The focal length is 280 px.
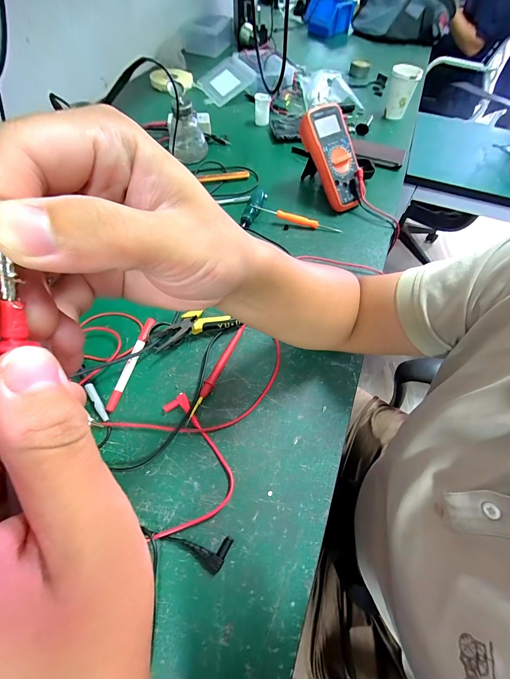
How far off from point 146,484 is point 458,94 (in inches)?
84.62

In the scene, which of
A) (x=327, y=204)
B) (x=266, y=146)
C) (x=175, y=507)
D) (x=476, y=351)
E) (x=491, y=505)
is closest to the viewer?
(x=491, y=505)

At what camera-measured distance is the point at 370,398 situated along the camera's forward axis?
581mm

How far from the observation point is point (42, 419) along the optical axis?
3.18 inches

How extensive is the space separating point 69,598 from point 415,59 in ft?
5.806

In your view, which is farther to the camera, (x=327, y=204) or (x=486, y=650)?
(x=327, y=204)

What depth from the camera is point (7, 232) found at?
84 millimetres

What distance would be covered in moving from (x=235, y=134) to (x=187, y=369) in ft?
2.089

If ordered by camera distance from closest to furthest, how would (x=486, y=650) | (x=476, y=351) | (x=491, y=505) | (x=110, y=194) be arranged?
(x=110, y=194) < (x=486, y=650) < (x=491, y=505) < (x=476, y=351)

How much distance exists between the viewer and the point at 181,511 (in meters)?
0.287

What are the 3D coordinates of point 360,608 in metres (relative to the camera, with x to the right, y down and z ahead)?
(0.152, 0.390, 0.362)

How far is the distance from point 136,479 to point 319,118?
641mm

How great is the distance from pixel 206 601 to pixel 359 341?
0.312 meters

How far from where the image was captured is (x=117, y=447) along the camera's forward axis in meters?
0.327

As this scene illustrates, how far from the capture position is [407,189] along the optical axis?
2.299 ft

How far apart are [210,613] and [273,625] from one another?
0.194 ft

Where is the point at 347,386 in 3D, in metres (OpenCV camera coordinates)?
(0.126, 0.068, 0.368)

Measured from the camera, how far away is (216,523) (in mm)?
280

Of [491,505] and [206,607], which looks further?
[206,607]

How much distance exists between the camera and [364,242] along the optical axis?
533 mm

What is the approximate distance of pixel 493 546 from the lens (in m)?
0.176

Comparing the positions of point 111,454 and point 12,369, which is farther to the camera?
point 111,454

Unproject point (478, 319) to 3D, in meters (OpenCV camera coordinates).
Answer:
(0.193, -0.014, 0.238)
